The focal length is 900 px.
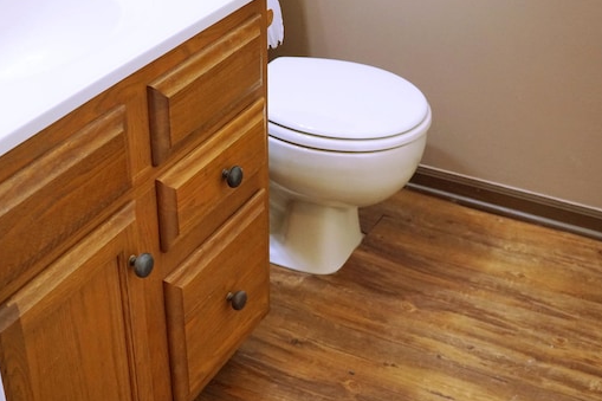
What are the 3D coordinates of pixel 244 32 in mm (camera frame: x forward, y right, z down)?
(1467, -93, -275)

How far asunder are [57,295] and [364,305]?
3.38 ft

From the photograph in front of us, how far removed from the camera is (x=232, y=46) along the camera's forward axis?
4.72 feet

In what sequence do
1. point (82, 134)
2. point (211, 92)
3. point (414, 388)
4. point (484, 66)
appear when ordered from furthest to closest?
point (484, 66) > point (414, 388) > point (211, 92) > point (82, 134)

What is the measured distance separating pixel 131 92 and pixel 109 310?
0.32 meters

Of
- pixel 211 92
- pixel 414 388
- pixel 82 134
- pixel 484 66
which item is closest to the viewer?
pixel 82 134

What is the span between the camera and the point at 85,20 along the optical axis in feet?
4.76

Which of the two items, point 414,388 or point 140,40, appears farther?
point 414,388

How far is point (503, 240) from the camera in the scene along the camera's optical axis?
7.59 feet

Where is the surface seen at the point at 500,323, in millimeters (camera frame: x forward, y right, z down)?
(2032, 447, 275)

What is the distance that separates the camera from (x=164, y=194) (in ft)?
4.41

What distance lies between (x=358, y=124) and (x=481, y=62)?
0.54m

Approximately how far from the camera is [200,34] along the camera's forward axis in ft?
4.44

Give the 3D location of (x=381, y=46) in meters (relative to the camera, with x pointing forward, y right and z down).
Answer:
(2.37, 0.21, -0.40)

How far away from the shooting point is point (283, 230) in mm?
2216

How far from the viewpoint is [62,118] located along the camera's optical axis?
3.62 ft

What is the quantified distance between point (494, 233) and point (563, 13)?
1.90ft

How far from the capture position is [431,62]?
232 centimetres

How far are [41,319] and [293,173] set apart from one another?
892 mm

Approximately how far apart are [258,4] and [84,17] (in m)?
0.29

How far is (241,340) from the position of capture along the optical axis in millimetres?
1746

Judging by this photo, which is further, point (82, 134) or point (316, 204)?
point (316, 204)
